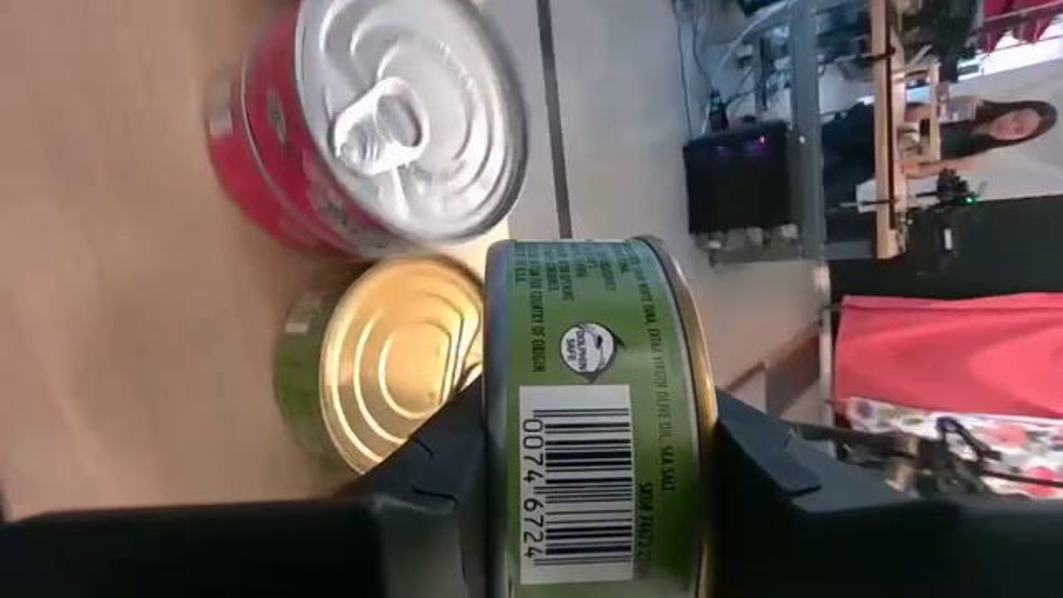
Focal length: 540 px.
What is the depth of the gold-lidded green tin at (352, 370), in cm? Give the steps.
True size: about 8.4 cm
Edge pixels: (290, 428), (464, 268)
Apparent size = sqrt((464 - 290)^2 + (428 - 268)^2) = 236 px
Distance from the camera = focal length * true size / apparent size = 540 * 8.4 / 236 = 19.2 cm
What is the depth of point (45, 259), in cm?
13.7
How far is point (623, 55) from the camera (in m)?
2.207
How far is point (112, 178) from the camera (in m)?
0.147
